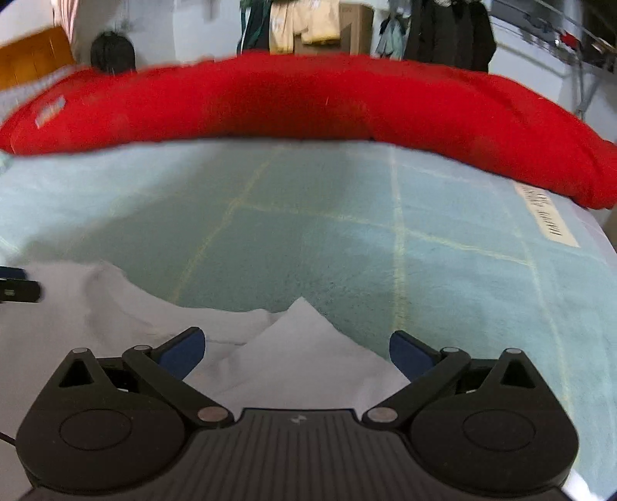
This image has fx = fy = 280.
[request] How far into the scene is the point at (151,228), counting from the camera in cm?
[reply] 24.9 cm
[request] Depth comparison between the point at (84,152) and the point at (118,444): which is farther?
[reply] the point at (84,152)
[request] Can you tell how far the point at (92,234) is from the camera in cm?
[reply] 24.5 cm
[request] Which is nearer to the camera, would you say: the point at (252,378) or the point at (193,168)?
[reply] the point at (252,378)
